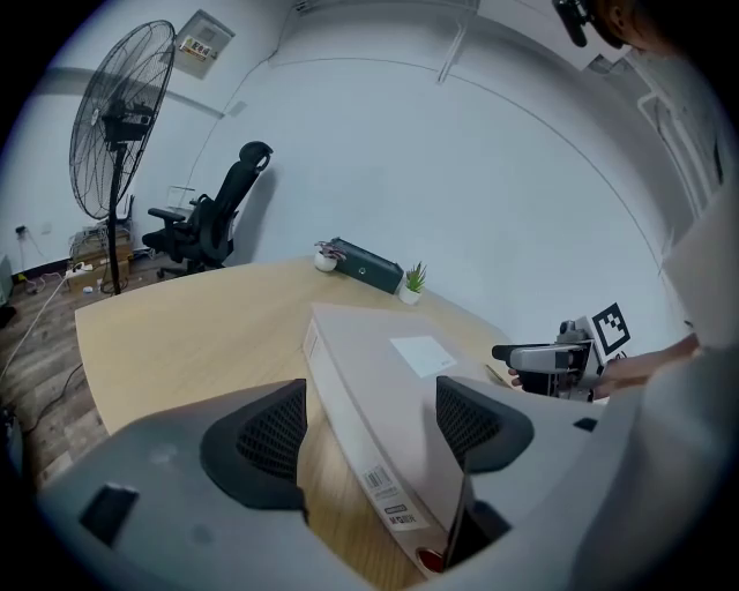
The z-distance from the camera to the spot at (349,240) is 102.3 centimetres.
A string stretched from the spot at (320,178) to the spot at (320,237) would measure 38.3 centimetres.
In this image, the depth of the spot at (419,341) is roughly 21.3 centimetres.
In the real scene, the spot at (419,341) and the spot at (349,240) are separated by 91.8 centimetres, point to point.
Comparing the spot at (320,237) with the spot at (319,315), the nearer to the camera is the spot at (319,315).
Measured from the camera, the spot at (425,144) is 78.0 centimetres away.
